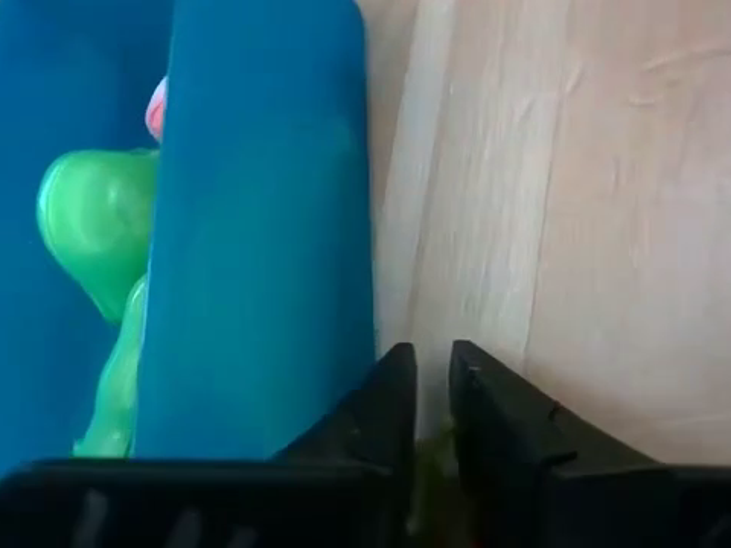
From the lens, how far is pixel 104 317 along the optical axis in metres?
0.180

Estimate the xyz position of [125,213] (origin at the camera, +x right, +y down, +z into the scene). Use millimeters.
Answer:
(-74, -19, 156)

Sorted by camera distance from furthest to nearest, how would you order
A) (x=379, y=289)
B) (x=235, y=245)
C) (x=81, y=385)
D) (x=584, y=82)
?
(x=81, y=385)
(x=379, y=289)
(x=584, y=82)
(x=235, y=245)

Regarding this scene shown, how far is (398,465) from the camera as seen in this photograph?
0.064m

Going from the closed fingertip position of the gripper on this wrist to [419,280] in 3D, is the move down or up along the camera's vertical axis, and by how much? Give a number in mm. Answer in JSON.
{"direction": "up", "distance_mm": 18}

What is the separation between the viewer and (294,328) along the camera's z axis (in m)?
0.097

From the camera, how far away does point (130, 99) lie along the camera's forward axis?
0.202m

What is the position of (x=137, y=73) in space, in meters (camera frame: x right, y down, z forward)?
(-0.091, -0.080, 0.201)

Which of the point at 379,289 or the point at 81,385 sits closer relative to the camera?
the point at 379,289

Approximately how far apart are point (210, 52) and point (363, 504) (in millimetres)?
86

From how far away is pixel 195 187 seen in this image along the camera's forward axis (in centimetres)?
8.4

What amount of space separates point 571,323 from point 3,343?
0.558ft

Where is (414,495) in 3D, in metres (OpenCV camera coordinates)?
(0.011, 0.051, 0.111)

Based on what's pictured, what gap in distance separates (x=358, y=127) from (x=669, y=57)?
0.075 metres

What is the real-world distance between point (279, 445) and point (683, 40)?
0.373ft

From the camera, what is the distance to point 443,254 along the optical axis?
0.406 feet

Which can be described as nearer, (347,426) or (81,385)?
(347,426)

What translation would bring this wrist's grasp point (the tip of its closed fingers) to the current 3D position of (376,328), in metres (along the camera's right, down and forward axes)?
(-0.012, -0.006, 0.022)

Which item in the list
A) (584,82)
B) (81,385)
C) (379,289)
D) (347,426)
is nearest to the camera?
(347,426)

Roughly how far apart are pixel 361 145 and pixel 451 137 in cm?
2.5

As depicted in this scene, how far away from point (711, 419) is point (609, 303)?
0.027 metres

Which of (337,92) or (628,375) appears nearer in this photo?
(628,375)

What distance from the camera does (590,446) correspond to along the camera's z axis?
60 mm

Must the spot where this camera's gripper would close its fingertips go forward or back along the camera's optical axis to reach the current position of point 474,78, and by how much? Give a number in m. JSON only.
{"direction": "forward", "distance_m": 0.022}

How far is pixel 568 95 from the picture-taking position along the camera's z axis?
4.43 inches

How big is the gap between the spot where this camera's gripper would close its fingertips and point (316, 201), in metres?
0.045

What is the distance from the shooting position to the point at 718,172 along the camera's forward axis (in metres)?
0.090
